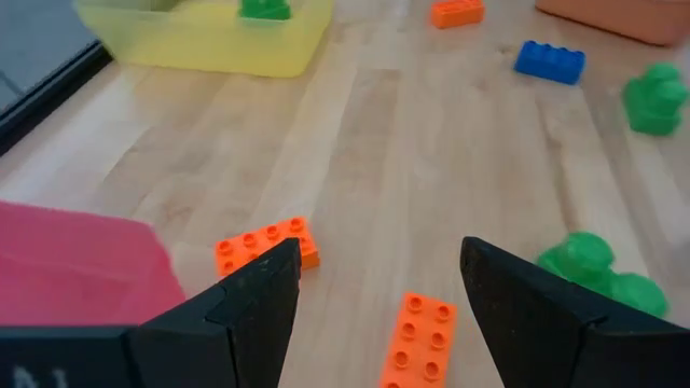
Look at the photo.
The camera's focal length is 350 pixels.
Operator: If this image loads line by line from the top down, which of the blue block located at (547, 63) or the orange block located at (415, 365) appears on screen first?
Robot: The blue block
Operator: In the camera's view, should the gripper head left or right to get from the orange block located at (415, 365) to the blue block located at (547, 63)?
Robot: Right
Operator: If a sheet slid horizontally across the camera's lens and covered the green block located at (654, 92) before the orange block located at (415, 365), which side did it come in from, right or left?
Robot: Right
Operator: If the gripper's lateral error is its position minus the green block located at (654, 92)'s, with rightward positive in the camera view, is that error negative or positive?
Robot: Negative
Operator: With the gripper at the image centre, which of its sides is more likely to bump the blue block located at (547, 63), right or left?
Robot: Right
